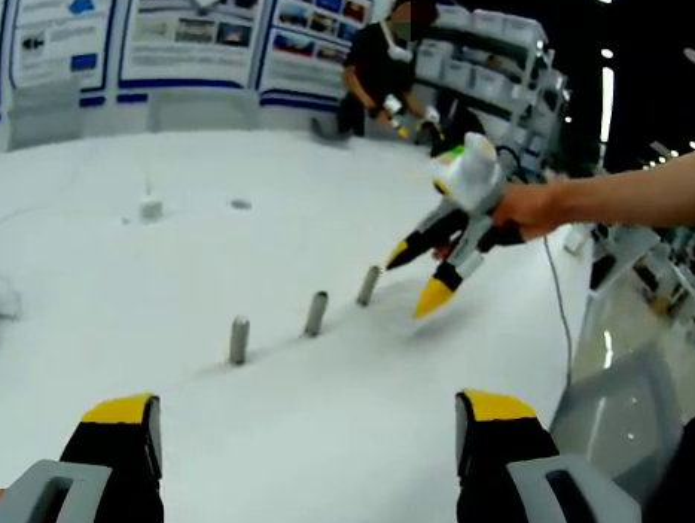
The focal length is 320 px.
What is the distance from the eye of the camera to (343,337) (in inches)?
13.80

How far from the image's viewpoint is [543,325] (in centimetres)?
49.2

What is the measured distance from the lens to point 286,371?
290mm

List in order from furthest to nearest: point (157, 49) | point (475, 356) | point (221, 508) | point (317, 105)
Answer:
1. point (317, 105)
2. point (157, 49)
3. point (475, 356)
4. point (221, 508)

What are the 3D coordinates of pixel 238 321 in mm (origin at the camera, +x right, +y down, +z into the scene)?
(-90, 51, 250)

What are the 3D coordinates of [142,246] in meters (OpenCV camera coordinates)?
(-0.281, -0.019, 0.369)

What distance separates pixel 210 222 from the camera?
46.8 centimetres

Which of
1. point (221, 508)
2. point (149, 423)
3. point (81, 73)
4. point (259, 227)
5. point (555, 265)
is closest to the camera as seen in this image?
point (149, 423)

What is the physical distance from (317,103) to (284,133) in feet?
5.145

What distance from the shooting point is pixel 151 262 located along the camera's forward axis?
34.8cm

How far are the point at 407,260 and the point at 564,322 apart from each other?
40.5 cm

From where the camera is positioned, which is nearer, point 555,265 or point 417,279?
point 417,279

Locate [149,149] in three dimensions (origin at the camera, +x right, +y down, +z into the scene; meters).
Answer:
(-0.514, -0.296, 0.676)

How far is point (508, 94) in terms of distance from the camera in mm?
2156

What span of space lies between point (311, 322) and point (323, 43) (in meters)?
2.547

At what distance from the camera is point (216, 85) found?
1795mm

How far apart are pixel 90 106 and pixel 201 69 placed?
0.789 m

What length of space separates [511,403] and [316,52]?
2.674 metres

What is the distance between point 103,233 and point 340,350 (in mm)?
373

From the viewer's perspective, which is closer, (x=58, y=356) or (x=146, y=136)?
(x=58, y=356)

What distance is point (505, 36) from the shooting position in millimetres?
1708

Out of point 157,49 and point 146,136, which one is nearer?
point 146,136

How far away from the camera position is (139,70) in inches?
53.94
